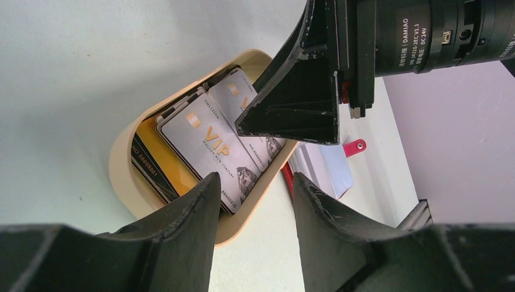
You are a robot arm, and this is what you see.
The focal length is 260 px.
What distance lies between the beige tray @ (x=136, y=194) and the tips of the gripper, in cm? 6.7 cm
